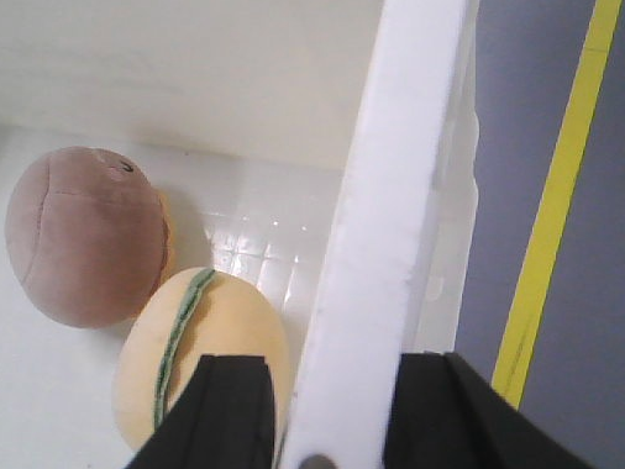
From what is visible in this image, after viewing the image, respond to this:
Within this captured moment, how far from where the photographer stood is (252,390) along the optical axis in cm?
9.7

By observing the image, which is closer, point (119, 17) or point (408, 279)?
point (408, 279)

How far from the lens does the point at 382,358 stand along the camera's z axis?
96 millimetres

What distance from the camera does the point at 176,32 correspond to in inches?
10.69

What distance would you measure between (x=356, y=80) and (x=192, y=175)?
15.0cm

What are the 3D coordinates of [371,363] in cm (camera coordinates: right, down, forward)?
(0.9, 2.0, 9.6)

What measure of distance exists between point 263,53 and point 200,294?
11.2cm

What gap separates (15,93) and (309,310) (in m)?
0.217

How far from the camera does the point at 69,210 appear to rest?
29.6 cm

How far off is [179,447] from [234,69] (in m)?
0.232

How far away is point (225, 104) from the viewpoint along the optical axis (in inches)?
12.76

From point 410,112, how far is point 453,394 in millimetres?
50

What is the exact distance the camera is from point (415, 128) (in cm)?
11.0

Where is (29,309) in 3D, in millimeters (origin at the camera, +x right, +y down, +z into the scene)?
(-169, 45, 372)

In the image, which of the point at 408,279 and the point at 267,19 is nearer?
the point at 408,279

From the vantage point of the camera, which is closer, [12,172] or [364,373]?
[364,373]

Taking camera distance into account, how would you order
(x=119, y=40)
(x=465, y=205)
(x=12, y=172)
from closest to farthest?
(x=465, y=205) < (x=119, y=40) < (x=12, y=172)

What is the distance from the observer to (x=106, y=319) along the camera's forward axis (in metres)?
0.298

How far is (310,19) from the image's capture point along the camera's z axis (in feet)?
0.793

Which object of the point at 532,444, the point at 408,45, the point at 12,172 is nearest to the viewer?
the point at 532,444

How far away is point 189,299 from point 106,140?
175 millimetres

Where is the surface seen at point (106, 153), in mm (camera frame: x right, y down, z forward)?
(-109, -43, 328)

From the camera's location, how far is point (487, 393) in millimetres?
94
